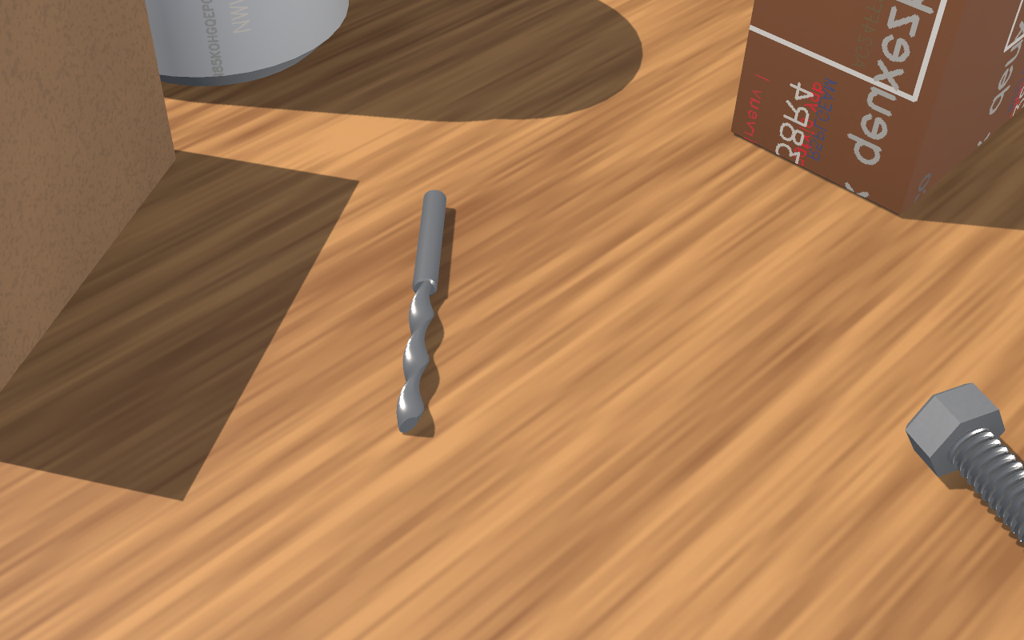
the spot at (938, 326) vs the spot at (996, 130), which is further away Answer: The spot at (996, 130).
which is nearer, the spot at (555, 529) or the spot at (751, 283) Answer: The spot at (555, 529).
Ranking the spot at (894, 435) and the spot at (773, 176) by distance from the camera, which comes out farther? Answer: The spot at (773, 176).
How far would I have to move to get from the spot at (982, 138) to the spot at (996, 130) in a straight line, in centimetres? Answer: ~0.7 centimeters.
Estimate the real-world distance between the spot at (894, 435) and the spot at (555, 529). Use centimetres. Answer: ~5.8 centimeters.
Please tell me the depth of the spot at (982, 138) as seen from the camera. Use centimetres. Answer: ~25.3 centimeters.
